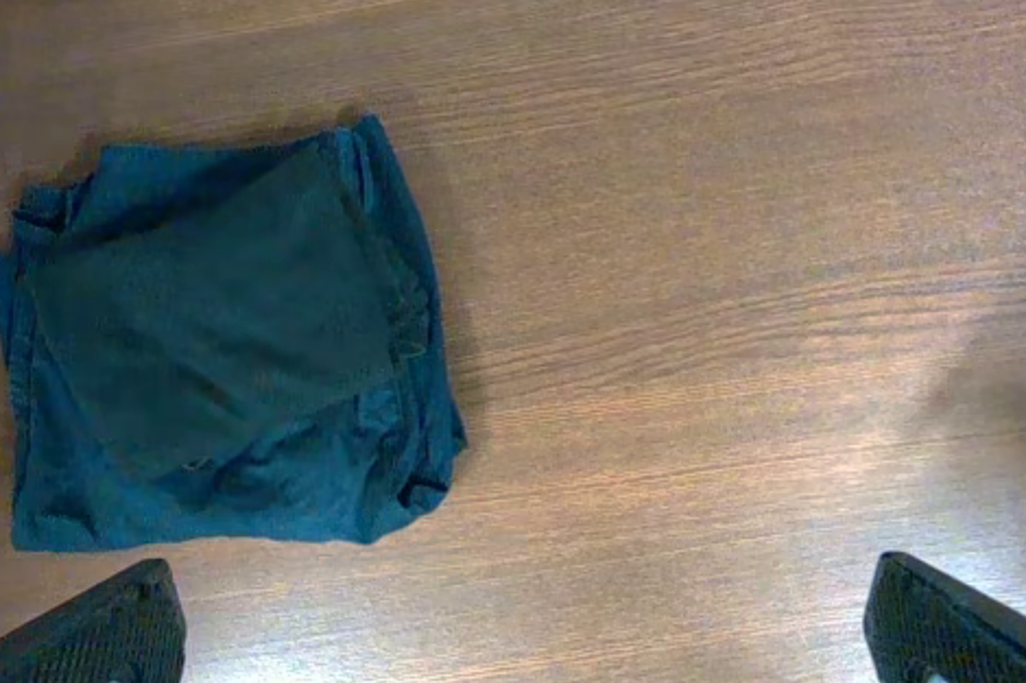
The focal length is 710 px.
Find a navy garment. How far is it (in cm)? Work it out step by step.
Position in the image: (341, 474)
Opposite edges: (10, 369), (439, 321)
Size in the image = √((439 - 10)² + (369 - 321)²) = 432 px
Physical size ≈ 28.3 cm
Distance from the camera = focal length × physical size / size in the image = 710 × 28.3 / 432 = 46.5 cm
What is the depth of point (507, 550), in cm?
45.1
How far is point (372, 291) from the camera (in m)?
0.411
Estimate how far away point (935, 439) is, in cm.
43.0
